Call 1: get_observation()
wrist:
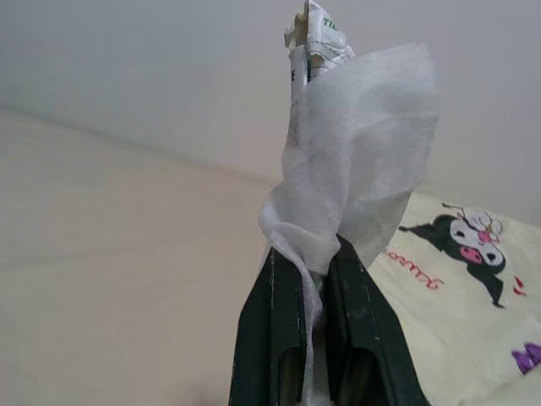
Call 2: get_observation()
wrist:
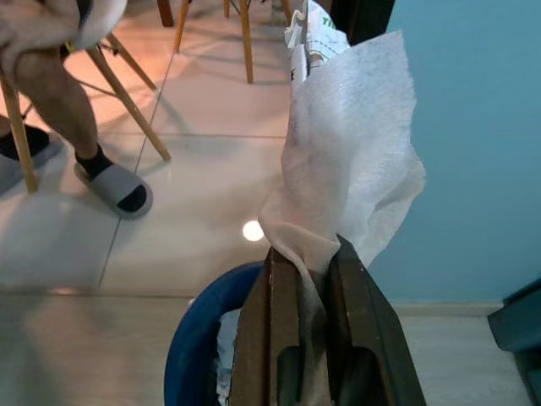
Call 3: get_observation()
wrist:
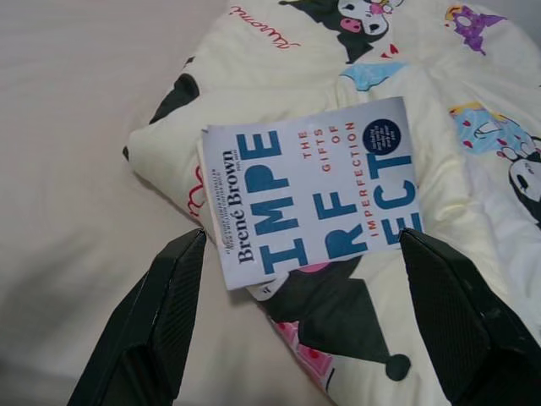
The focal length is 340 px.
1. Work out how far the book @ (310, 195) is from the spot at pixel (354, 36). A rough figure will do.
~440 millimetres
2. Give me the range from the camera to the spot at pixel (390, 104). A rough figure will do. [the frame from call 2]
~86 millimetres
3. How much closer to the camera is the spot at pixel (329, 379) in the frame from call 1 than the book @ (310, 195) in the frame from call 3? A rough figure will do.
245 millimetres
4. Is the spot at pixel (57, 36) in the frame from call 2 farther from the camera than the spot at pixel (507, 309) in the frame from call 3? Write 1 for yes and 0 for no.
1
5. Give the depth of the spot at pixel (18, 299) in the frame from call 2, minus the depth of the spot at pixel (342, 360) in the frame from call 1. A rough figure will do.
726 millimetres
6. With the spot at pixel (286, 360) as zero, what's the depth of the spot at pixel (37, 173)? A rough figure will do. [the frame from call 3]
~103 millimetres
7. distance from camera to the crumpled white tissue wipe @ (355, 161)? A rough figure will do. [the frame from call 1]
~92 millimetres
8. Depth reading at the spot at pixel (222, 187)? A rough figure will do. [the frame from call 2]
~944 millimetres
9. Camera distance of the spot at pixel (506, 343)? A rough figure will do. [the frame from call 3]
~64 millimetres
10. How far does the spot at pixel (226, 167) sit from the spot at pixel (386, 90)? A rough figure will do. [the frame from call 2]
~918 millimetres
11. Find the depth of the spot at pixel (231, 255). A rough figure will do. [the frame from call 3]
~297 millimetres
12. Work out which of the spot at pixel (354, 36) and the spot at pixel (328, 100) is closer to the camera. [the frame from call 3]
the spot at pixel (328, 100)
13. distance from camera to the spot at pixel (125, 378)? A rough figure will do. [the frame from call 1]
~359 millimetres
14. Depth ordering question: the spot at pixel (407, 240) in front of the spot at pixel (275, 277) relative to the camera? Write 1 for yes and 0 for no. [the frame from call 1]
0
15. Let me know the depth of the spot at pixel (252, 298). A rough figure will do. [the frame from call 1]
~73 millimetres
